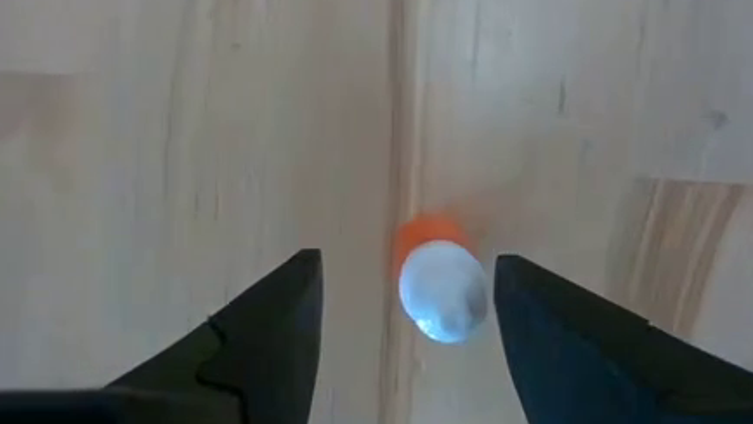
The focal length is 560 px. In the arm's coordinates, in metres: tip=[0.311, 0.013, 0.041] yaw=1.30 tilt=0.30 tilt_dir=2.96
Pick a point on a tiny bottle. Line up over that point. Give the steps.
Tiny bottle: pixel (439, 282)
Going straight down, the gripper lands at: (409, 271)
Offset right in the picture ≈ 0.006 m
Offset up in the picture ≈ -0.002 m
Picture right, in the arm's axes = (cos(yaw), sin(yaw)) = (cos(1.30), sin(1.30)) = (0.267, 0.964)
Picture up, in the arm's axes = (-sin(yaw), cos(yaw)) = (-0.964, 0.267)
Move = offset right × picture right + offset up × picture up = 0.006 × (0.267, 0.964) + (-0.002) × (-0.964, 0.267) = (0.004, 0.005) m
Goal = tip + move = (0.311, 0.013) + (0.004, 0.005) = (0.315, 0.018) m
Length of the move = √(0.004² + 0.005²) = 0.006 m
Lined up before the move (within 0.02 m)? 0.006 < 0.02, so yes
